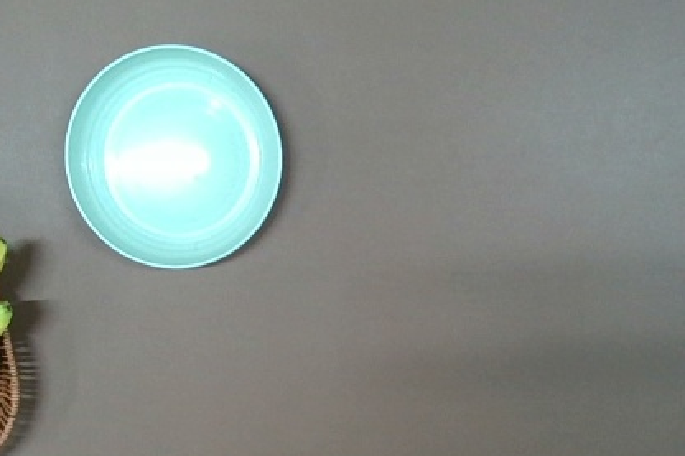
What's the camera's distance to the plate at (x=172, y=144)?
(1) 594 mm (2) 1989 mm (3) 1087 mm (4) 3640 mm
(1)
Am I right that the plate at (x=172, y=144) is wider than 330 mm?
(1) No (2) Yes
(1)
